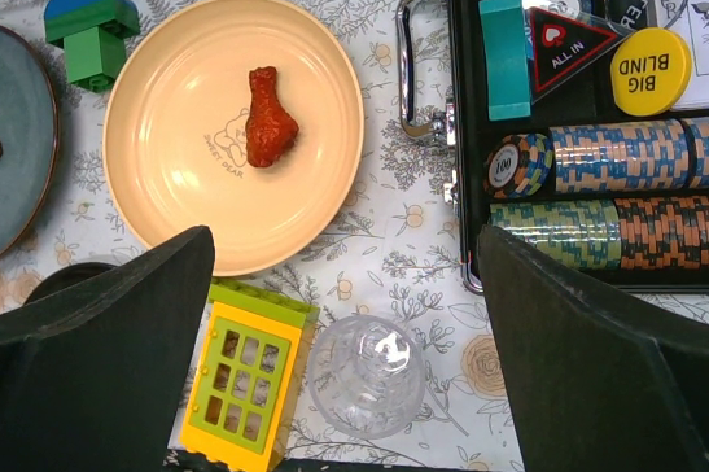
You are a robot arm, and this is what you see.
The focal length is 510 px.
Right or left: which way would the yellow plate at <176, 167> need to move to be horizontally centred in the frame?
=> Right.
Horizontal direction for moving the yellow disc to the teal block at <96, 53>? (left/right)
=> Left.
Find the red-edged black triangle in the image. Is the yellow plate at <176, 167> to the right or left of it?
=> Left.
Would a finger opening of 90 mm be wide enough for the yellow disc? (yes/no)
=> Yes.
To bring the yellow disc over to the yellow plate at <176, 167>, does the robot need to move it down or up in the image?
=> Down.
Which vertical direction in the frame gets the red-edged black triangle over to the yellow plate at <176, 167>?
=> Down.
